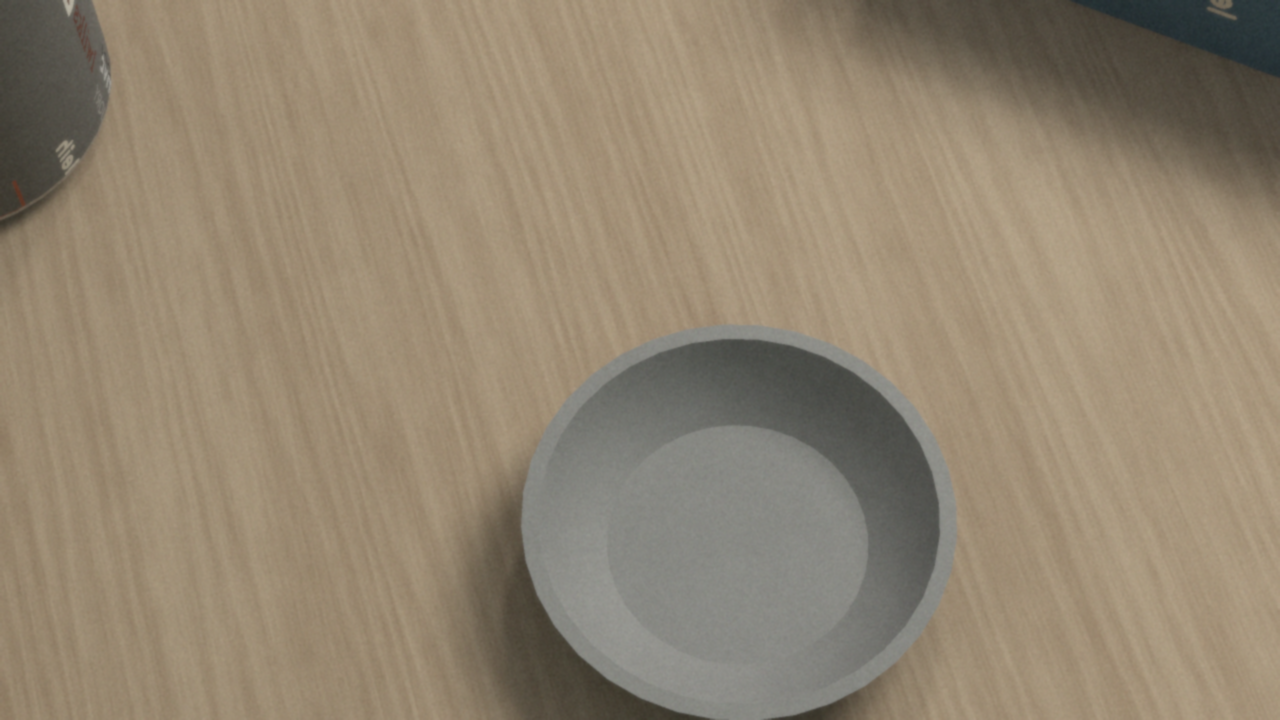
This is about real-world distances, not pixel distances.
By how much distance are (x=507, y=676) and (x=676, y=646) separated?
0.03 meters

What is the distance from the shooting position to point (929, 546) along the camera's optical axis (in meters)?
0.46

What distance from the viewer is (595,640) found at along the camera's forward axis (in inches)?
17.78

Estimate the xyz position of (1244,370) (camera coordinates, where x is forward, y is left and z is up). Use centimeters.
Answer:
(49.0, -11.3, -0.2)

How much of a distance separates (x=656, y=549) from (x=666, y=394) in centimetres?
2.9

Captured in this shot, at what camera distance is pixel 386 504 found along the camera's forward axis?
0.48 m

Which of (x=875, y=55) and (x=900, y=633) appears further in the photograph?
(x=875, y=55)

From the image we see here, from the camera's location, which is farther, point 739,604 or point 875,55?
point 875,55

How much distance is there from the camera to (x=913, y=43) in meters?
0.53

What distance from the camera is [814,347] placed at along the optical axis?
0.48 meters

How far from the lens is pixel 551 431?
0.47 m

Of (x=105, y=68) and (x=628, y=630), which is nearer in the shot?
(x=628, y=630)

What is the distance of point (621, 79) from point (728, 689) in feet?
0.44

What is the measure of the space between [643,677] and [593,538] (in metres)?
0.03

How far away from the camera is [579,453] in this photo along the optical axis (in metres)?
0.47

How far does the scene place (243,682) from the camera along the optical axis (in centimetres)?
46.3

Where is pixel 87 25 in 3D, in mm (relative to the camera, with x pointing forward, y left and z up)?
(497, 105, 64)
